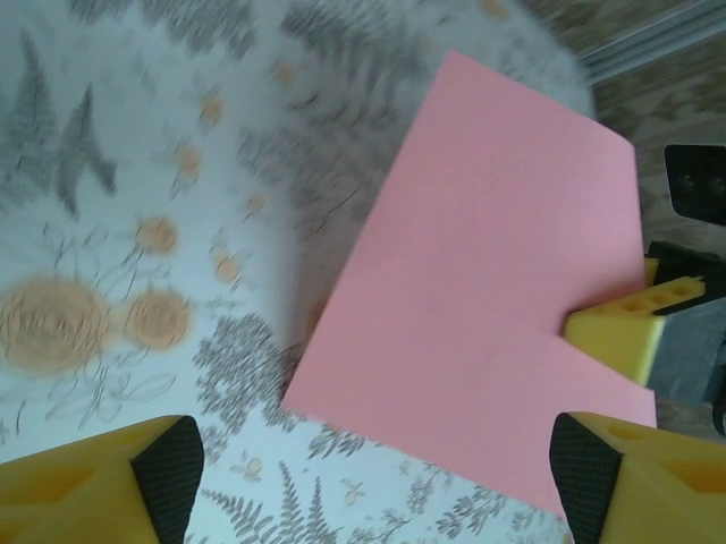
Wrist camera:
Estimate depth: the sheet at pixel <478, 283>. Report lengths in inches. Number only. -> 8.2
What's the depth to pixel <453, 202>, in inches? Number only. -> 8.1
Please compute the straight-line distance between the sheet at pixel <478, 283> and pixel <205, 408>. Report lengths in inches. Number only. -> 5.7
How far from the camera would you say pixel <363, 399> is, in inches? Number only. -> 8.2
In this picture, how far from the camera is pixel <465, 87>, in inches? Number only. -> 7.9
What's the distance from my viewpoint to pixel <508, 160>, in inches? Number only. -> 7.9
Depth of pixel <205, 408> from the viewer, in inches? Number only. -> 8.4
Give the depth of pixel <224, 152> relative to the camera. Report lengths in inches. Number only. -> 9.5
